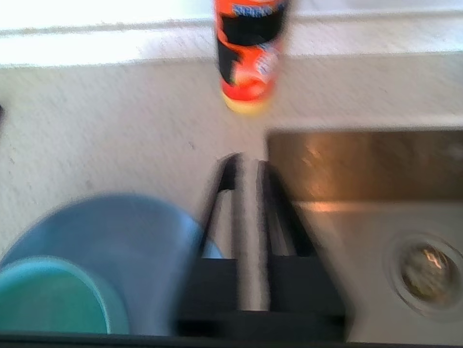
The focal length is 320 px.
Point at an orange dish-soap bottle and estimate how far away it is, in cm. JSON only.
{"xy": [249, 21], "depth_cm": 23.5}
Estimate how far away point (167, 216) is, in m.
0.28
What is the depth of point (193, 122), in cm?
33.7
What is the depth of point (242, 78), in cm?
29.0
